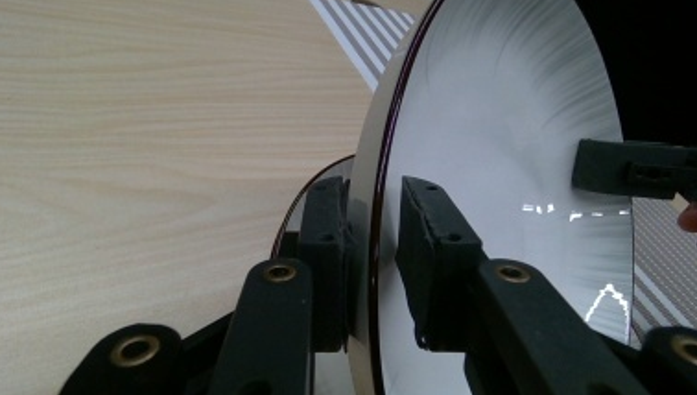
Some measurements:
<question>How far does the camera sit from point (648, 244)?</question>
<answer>Point (648, 244) sits about 34.8 cm away.</answer>
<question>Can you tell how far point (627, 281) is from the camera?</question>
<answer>Roughly 18.9 cm.</answer>
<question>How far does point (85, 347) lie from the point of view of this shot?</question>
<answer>That's 14.4 cm.</answer>
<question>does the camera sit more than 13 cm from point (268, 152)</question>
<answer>yes</answer>
